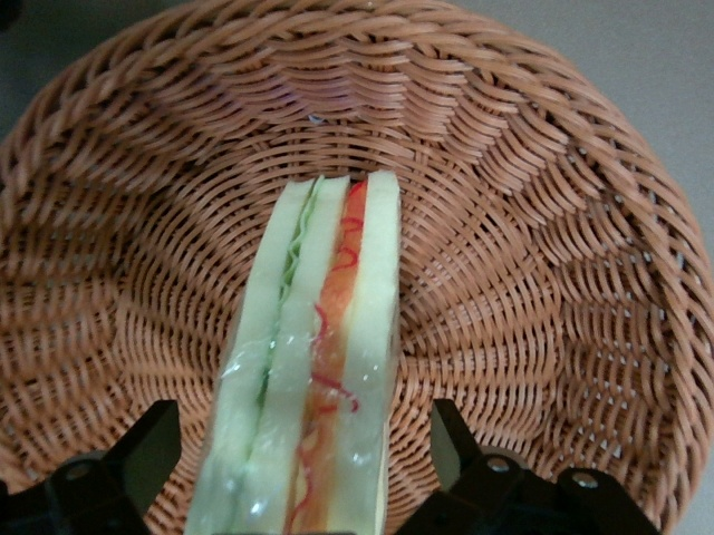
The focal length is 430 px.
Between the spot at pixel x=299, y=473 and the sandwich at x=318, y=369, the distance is 2.8 cm.
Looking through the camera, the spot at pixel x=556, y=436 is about 20.0 cm away.
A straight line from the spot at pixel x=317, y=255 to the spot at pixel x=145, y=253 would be 10.2 cm long.
